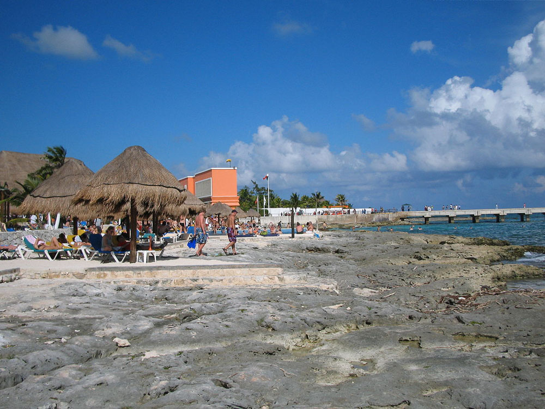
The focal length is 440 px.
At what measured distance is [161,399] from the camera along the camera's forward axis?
3.71 metres

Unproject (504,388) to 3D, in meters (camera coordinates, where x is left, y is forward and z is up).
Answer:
(-2.12, 3.99, -1.67)

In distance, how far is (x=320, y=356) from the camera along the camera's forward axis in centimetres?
498

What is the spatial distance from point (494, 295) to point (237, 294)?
18.2ft

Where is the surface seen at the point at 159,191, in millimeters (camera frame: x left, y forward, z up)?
(2482, 9641, 294)

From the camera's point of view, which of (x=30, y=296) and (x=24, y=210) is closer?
(x=30, y=296)

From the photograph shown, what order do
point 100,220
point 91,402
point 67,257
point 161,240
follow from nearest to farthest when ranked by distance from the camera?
point 91,402
point 67,257
point 161,240
point 100,220

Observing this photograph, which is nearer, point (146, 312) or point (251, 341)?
point (251, 341)

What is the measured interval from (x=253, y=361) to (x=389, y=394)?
150 centimetres

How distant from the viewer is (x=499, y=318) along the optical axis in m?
6.75

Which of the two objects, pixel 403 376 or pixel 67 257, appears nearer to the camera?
pixel 403 376

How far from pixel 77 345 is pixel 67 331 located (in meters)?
0.75

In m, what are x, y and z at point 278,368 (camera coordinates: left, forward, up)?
(-0.06, 4.43, -1.66)

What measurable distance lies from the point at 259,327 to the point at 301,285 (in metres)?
2.92

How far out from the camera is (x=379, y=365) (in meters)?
4.76

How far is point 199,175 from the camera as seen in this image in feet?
183

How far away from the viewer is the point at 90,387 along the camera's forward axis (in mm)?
3848

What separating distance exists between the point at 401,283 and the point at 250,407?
828 centimetres

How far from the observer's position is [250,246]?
19.6 metres

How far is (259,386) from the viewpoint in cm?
400

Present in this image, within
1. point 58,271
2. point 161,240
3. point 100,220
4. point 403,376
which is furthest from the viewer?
point 100,220

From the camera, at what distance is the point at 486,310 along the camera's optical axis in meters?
7.54

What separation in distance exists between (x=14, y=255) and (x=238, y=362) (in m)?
10.1
